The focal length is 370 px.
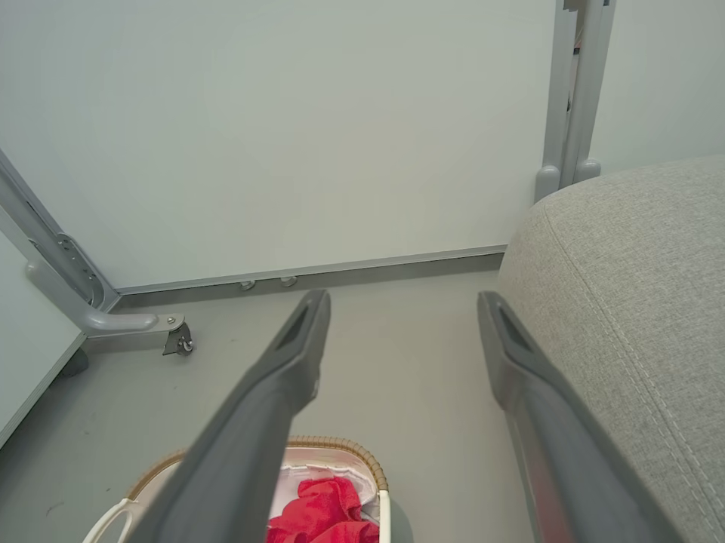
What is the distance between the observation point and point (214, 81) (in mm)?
577

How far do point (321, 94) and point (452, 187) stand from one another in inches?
10.53

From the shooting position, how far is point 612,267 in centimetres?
26.8

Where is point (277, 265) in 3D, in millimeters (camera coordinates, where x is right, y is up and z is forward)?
(-178, 12, 801)

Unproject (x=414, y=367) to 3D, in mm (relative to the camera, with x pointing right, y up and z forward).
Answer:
(90, -166, 633)

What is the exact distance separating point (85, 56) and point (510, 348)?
74.6 centimetres

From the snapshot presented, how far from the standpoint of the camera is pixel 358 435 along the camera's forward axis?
0.563 m

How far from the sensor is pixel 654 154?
581 millimetres

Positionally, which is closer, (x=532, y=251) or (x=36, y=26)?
(x=532, y=251)

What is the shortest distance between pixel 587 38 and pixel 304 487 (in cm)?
70.1

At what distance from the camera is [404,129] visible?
0.598 meters

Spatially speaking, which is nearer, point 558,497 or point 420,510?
point 558,497

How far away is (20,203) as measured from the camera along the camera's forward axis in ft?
2.354

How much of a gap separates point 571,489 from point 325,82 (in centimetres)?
60.9

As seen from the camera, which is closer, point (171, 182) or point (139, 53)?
point (139, 53)

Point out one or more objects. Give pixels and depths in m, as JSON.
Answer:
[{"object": "clothing", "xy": [323, 512], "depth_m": 0.385}]

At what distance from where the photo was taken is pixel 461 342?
652mm

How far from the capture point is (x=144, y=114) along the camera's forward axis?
0.618 metres
